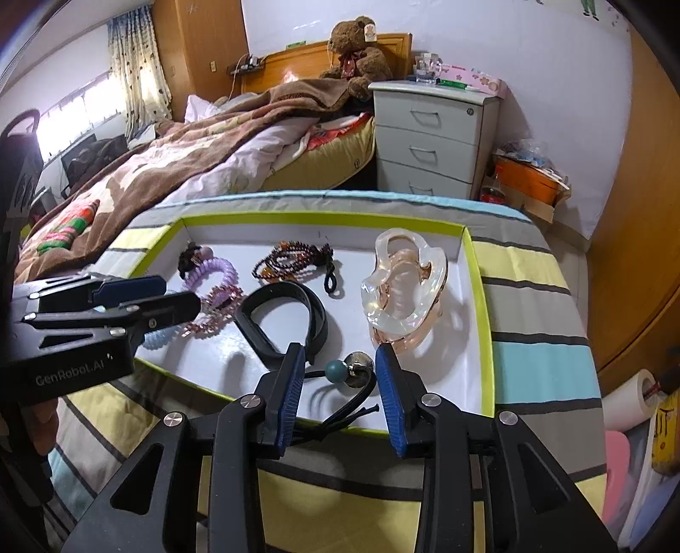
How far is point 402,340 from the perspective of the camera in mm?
134

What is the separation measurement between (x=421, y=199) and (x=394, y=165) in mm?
732

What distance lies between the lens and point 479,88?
2.222 ft

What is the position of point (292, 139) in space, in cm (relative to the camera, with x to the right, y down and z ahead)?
(-14.4, -45.8, 72.3)

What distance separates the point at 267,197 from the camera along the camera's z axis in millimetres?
299

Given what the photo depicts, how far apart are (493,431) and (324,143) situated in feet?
2.90

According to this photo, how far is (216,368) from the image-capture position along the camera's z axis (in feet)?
0.50

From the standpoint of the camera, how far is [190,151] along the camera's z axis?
77.2 centimetres

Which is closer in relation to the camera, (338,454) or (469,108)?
(338,454)

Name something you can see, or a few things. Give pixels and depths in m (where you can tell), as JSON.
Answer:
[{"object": "teal bead", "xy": [346, 374], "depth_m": 0.134}, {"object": "pink beaded hair clip", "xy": [217, 308], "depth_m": 0.184}, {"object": "bead bracelet", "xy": [293, 260]}, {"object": "black wristband", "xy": [283, 321], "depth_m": 0.175}]

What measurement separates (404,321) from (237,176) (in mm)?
582

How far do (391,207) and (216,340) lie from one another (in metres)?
0.20

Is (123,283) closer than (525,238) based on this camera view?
Yes

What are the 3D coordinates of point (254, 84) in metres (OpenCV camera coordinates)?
(-0.641, -1.543, 1.491)

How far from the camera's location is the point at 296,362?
4.02 inches

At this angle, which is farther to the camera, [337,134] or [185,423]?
[337,134]

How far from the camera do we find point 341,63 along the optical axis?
0.85 metres

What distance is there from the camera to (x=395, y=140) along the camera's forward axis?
2.677 ft
